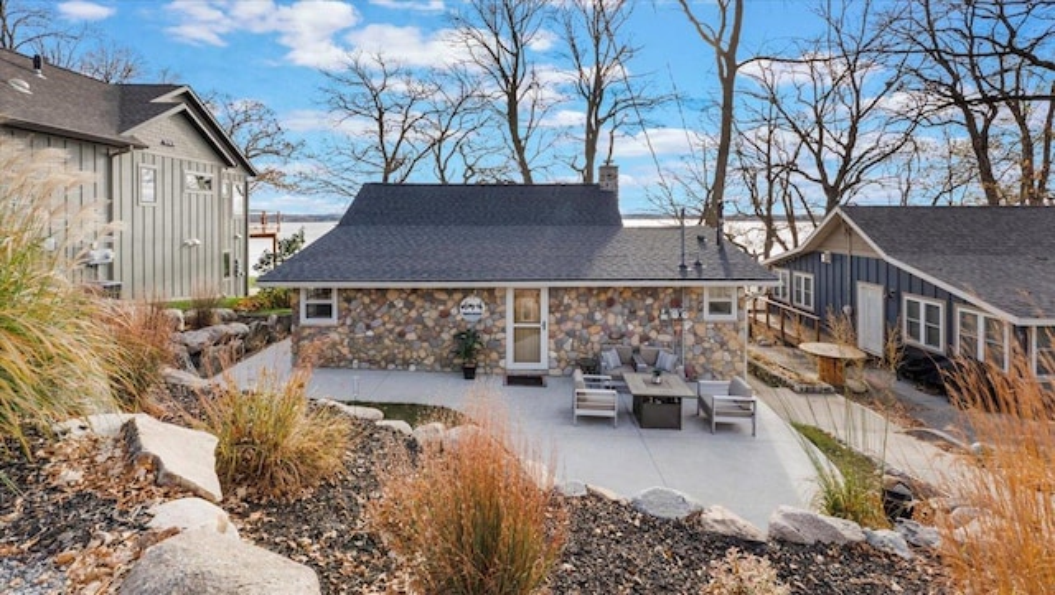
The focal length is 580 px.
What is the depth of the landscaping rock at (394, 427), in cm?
582.8
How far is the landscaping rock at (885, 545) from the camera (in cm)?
387.7
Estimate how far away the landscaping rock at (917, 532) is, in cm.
405.9
